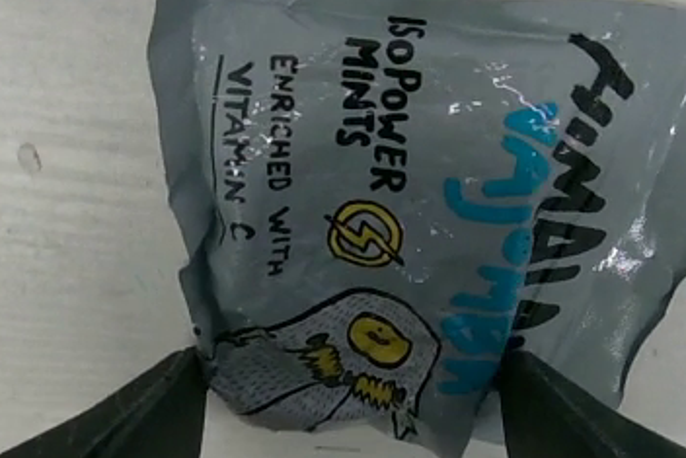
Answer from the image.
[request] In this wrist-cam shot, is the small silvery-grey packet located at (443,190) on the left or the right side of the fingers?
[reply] My answer: right.
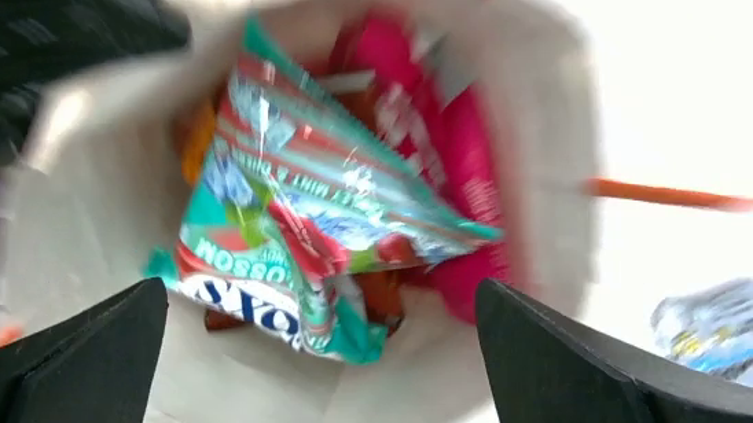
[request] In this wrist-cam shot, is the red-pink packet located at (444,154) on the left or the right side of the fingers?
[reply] My answer: right.
